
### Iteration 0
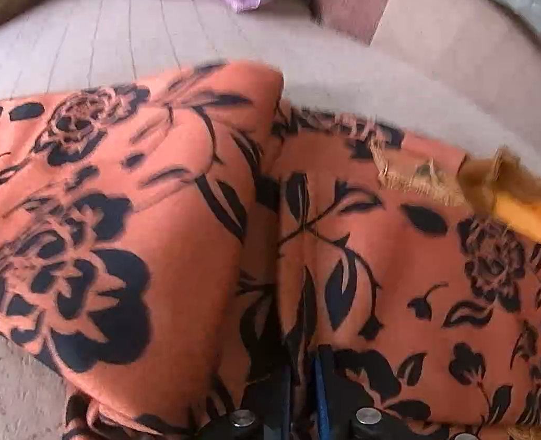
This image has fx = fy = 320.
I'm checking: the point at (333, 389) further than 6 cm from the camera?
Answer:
yes
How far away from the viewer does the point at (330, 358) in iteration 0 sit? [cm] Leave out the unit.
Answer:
9.5
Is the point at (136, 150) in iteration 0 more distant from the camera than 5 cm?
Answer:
yes

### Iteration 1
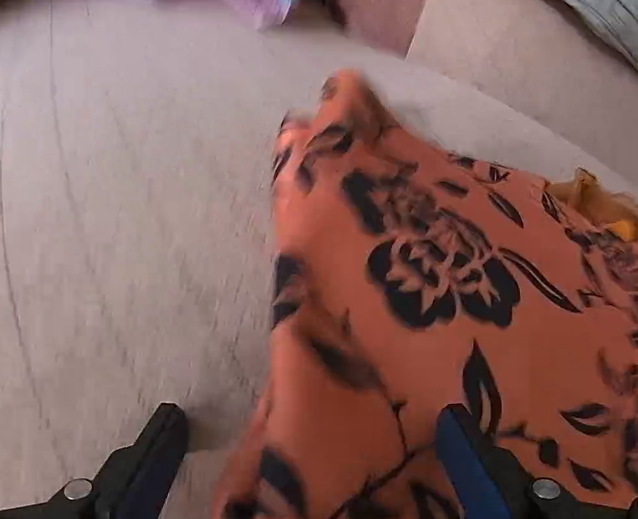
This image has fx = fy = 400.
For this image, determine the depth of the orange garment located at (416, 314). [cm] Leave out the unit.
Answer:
13.5
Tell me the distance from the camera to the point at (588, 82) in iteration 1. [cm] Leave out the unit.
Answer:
36.6
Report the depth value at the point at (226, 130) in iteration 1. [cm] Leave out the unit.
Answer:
19.8

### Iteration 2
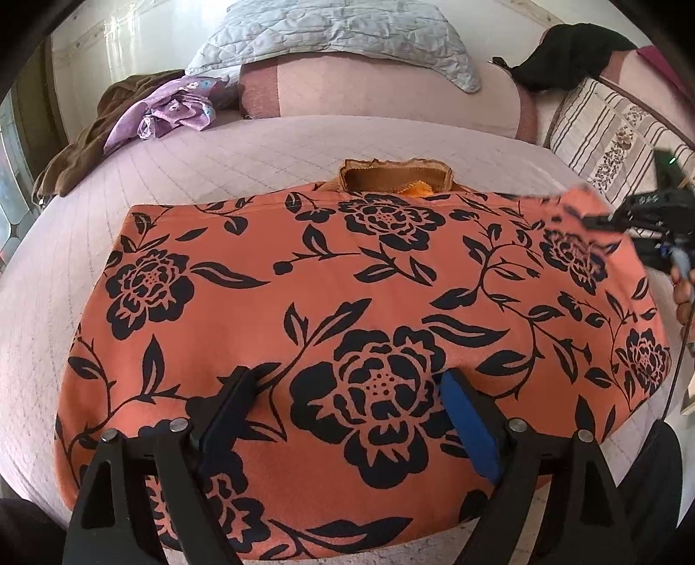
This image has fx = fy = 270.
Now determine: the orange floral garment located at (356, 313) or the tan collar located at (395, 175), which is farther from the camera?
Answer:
tan collar

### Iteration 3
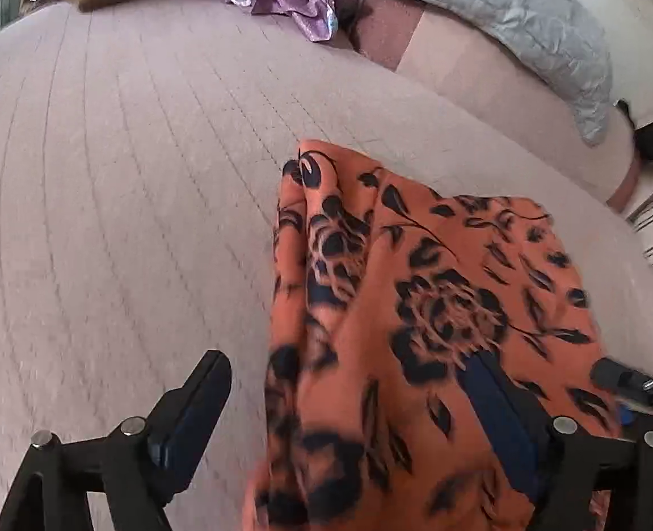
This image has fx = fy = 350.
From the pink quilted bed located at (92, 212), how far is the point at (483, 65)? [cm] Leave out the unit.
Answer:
64.4
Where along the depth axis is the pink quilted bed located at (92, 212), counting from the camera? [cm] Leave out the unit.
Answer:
18.3
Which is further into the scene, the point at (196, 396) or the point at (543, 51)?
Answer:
point at (543, 51)
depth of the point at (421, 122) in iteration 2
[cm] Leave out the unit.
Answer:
47.7
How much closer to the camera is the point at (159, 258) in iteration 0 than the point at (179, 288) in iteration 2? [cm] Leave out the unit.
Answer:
5.1
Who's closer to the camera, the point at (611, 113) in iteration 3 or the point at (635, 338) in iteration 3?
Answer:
point at (635, 338) in iteration 3
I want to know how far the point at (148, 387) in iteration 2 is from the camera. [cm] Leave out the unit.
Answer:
9.8
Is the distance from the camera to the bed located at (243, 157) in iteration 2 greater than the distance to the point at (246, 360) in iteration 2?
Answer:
yes
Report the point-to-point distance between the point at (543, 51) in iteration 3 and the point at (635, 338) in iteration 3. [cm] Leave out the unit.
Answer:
51.2
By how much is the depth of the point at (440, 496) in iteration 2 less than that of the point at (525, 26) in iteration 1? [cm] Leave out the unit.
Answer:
27.0
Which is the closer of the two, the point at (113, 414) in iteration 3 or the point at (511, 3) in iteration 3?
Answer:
point at (113, 414) in iteration 3
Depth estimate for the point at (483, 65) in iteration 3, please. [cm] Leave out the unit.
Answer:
51.8
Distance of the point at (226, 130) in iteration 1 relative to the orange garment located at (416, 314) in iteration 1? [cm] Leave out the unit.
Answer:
13.6
